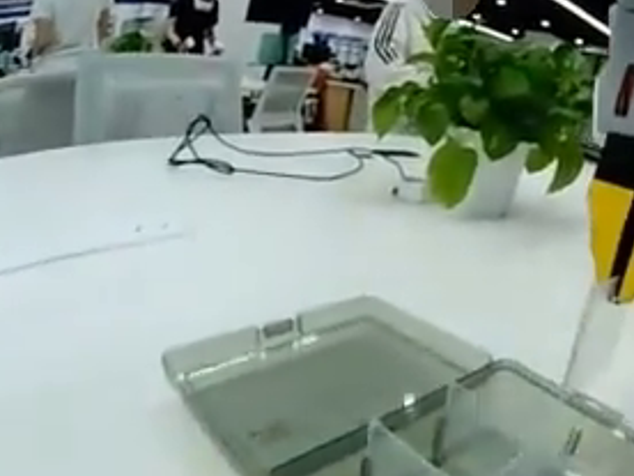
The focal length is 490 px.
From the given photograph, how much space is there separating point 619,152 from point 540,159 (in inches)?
24.03

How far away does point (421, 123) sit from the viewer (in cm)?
66.1

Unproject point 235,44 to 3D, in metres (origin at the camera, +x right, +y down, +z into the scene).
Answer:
(-0.789, -1.606, 3.875)

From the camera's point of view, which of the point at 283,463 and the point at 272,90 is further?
the point at 272,90

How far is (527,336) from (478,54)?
45.8 cm

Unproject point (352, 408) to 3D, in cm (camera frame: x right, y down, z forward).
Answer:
(1.6, 8.6, 23.9)

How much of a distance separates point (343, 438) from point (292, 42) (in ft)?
13.561

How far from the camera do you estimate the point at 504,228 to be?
661 millimetres

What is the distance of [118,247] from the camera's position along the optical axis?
482mm

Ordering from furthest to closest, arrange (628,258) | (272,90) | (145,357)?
(272,90)
(145,357)
(628,258)

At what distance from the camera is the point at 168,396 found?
27.6cm

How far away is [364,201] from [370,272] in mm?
253

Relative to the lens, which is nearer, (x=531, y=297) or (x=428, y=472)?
(x=428, y=472)

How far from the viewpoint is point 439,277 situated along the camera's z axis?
18.72 inches

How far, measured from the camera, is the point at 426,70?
709 millimetres

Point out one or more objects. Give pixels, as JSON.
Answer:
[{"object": "clear divider", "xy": [589, 355]}]

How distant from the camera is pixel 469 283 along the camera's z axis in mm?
463

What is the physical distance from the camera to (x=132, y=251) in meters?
0.473
